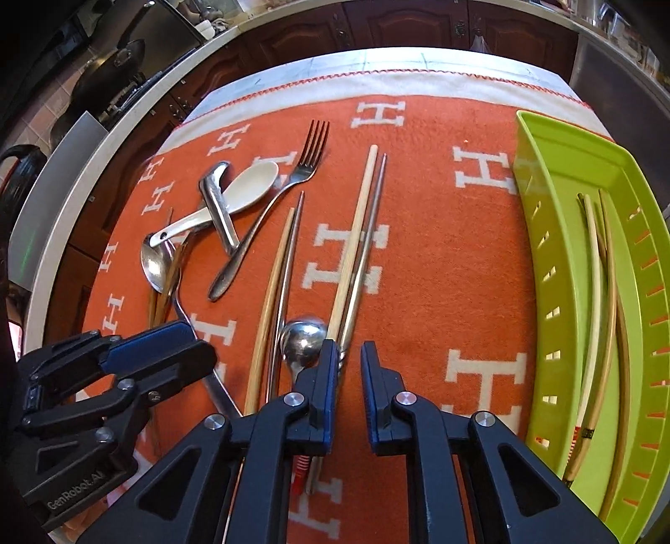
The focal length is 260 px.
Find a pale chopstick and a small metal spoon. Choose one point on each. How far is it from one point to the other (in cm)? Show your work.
Pale chopstick: at (273, 284), depth ≈ 15.3 cm
Small metal spoon: at (303, 335), depth ≈ 13.7 cm
Offset across the image ≈ 3.5 cm
Depth offset = 15.3 − 13.7 = 1.6 cm
Total distance = √(offset across the image² + depth offset²) = √(3.5² + 1.6²) = 3.8 cm
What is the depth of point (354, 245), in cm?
15.0
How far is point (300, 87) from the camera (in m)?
0.250
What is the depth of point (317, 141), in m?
0.190
